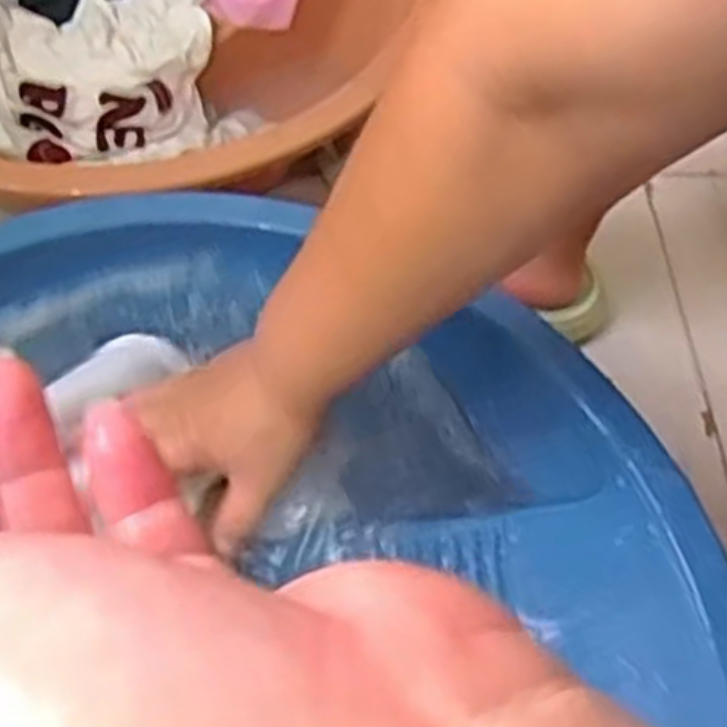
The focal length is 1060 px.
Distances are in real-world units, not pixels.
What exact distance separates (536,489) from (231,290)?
19.1 centimetres

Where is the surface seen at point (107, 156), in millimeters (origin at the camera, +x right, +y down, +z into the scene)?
(-180, -146, 719)

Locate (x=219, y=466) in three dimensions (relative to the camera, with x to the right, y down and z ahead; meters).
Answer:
(-0.074, 0.051, 0.541)

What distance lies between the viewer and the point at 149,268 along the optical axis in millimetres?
596

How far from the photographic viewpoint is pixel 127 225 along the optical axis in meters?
0.586

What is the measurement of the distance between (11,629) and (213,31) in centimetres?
73.8

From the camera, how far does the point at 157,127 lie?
0.729m

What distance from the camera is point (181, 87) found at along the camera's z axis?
0.748 metres

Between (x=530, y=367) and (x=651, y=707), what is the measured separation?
0.161 m

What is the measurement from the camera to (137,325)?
2.013 ft

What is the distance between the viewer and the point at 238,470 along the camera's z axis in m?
0.529

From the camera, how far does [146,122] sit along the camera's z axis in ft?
2.376

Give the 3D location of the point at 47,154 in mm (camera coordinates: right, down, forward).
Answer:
(-222, -146, 711)

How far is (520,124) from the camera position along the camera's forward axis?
13.56 inches

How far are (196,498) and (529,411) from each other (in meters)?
0.176

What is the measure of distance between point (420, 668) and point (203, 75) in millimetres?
727

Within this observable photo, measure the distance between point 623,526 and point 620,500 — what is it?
0.040 ft

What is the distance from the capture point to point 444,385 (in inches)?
23.35
